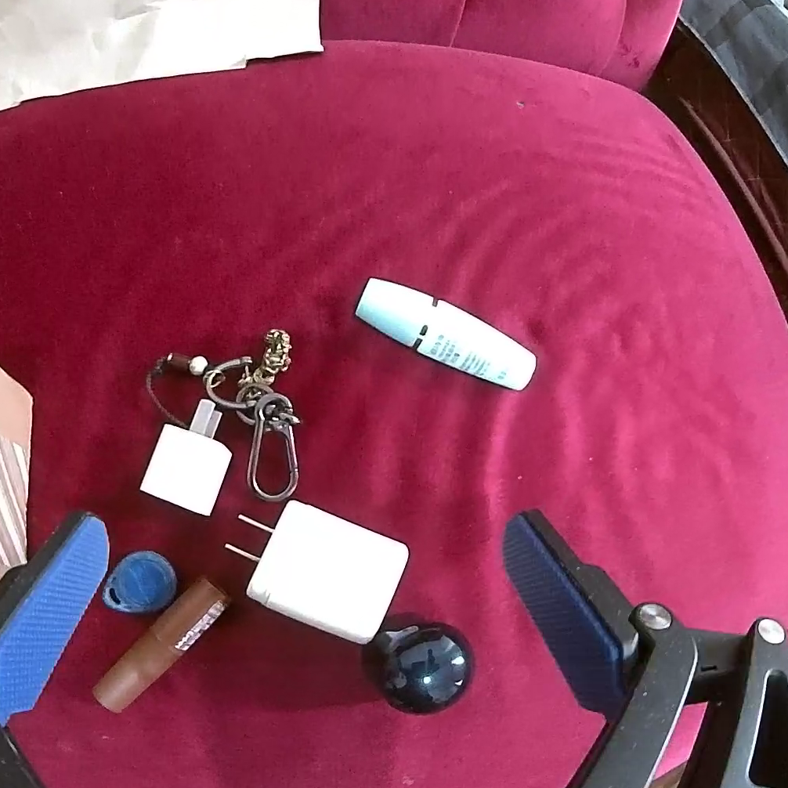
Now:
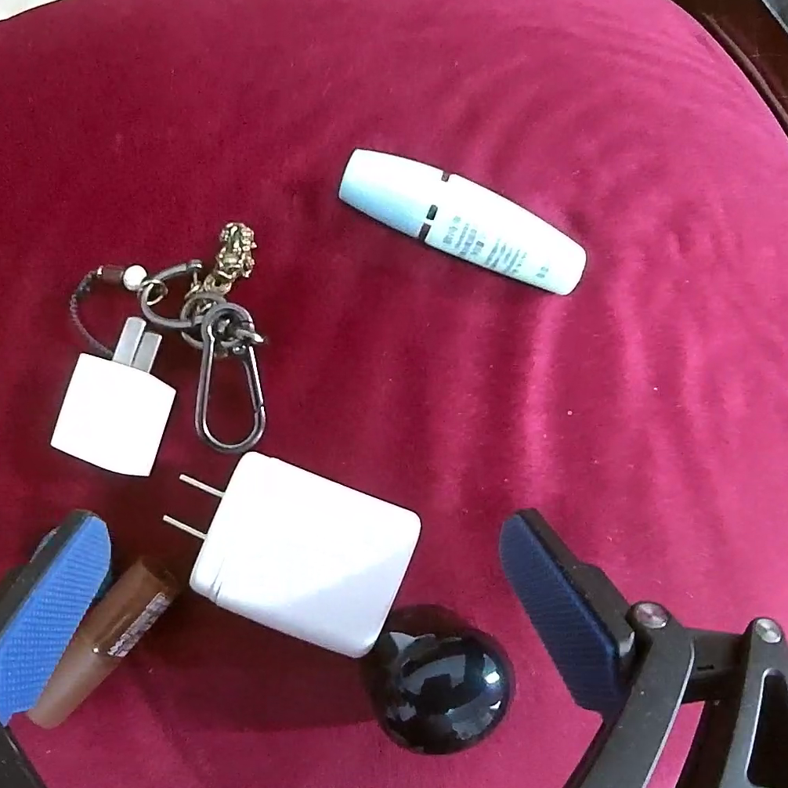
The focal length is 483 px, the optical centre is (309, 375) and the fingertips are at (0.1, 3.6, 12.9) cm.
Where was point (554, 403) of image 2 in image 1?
[508, 470]
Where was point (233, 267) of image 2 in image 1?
[276, 364]
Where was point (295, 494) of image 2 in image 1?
[325, 530]
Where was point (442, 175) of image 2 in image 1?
[433, 301]
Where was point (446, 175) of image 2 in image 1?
[435, 302]
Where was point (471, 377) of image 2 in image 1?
[448, 451]
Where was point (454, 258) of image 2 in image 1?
[438, 363]
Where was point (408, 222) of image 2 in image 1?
[406, 336]
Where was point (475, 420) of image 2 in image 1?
[450, 482]
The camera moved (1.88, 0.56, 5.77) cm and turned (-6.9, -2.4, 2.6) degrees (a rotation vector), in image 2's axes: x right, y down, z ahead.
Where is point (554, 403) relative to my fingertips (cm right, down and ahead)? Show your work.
In image 1: (508, 470)
Lens distortion: too large to triangulate
Estimated depth ≈ 15.2 cm
Right of the camera ≈ 8.6 cm
Down from the camera ≈ 1.0 cm
From the fingertips = (right, down, depth) - fingertips = (8.6, 1.0, 15.2) - (0.1, 3.6, 12.9) = (8.5, -2.6, 2.3) cm
If I closed now, would that point be between the fingertips? no
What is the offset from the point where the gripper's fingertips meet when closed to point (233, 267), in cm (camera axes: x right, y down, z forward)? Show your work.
In image 1: (276, 364)
Lens distortion: small
Corrected for the turn = (276, 364) rotated by (6.9, 2.4, -2.6) degrees = (294, 307)
Disparity in x = 294 - 233 = 61 px
Pixels from centre = 294 - 309 = -15 px
Depth = (focal length × move right - pixels from centre × move ahead) / disparity = (483 × 1.88 - (-15) × 5.77) / 61 = (908.04 - (-86.55)) / 61 = 994.59 / 61 = 16.3 cm
Right of the camera = (x - centre x) × depth / focal length = (233 - 309) × 16.3 / 483 = -2.6 cm
Down from the camera = (y - centre y) × depth / focal length = (267 - 375) × 16.3 / 483 = -3.6 cm
From the fingertips = (right, down, depth) - fingertips = (-2.6, -3.6, 16.3) - (0.1, 3.6, 12.9) = (-2.7, -7.2, 3.4) cm
If I closed now, would that point be between the fingertips? no
